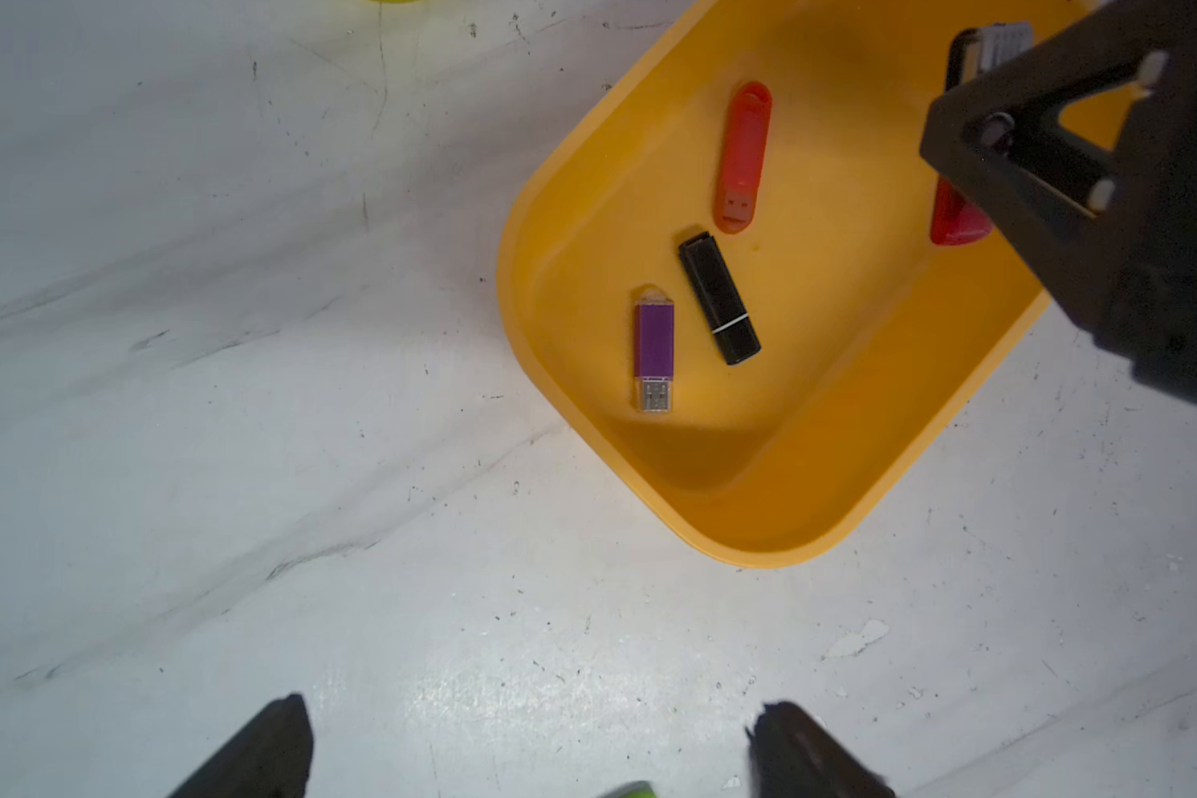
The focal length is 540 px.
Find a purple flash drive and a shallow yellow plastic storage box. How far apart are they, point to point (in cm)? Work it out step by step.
Purple flash drive: at (657, 310), depth: about 24.3 cm
Shallow yellow plastic storage box: at (886, 320), depth: about 25.9 cm
Offset in the image plane: about 11.4 cm
Depth offset = 25.9 - 24.3 = 1.6 cm
Distance = sqrt(offset in the image plane^2 + depth offset^2) = sqrt(11.4^2 + 1.6^2) = 11.5 cm
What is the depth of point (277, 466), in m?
0.238
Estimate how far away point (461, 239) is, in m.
0.244
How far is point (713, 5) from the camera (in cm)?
18.6
